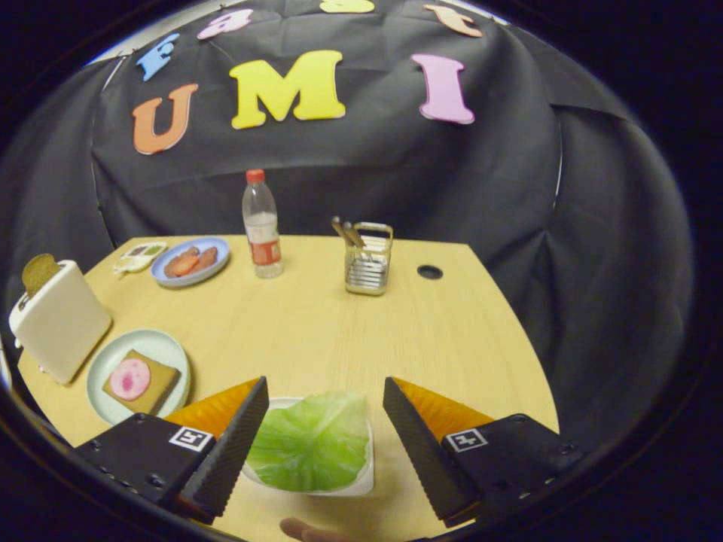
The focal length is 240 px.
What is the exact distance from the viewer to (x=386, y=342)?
0.329m

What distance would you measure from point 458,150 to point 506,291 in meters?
0.580

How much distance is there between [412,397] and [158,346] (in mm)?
363

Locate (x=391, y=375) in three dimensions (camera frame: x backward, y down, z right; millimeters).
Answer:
(-278, 149, 41)

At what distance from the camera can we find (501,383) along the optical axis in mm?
255

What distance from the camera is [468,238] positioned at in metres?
0.740

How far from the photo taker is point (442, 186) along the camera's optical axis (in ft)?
2.159

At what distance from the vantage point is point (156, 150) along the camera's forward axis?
0.514 metres

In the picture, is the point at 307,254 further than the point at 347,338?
Yes

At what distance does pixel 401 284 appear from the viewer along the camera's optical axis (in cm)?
45.3

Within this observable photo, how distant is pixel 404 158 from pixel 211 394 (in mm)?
741

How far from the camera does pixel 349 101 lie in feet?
1.691

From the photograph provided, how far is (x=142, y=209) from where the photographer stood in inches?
24.65

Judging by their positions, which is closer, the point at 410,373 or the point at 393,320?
the point at 410,373

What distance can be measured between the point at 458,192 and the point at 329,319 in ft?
1.908

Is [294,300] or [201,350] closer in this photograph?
[201,350]

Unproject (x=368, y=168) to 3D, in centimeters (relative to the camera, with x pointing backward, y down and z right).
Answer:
(-63.5, -33.3, 2.8)

